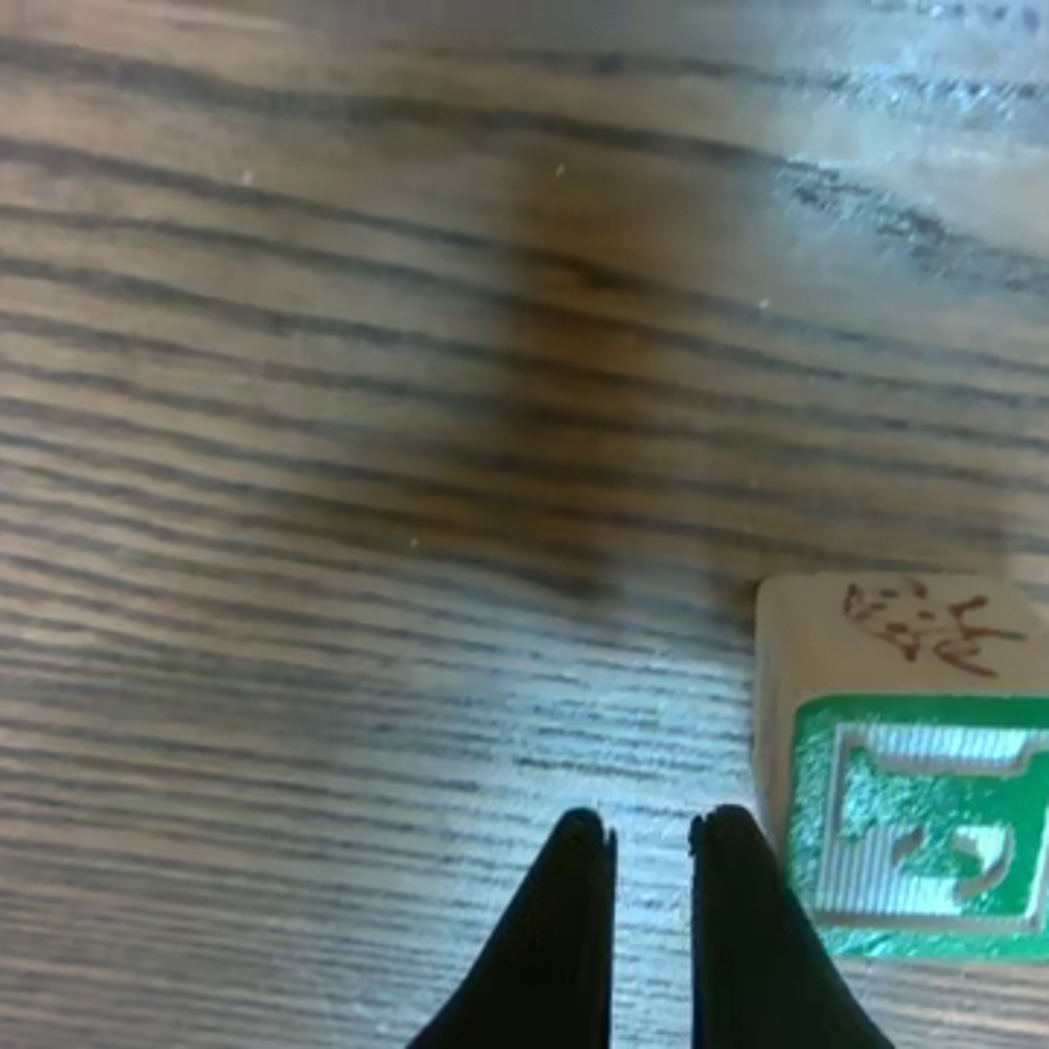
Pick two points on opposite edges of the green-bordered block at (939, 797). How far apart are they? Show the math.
Real span ~ 4.1 cm
Edge pixels: (939, 575), (939, 957)
Span in pixels = 957 - 575 = 382 px
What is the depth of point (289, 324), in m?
0.104
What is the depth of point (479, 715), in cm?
11.9
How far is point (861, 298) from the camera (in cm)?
10.2
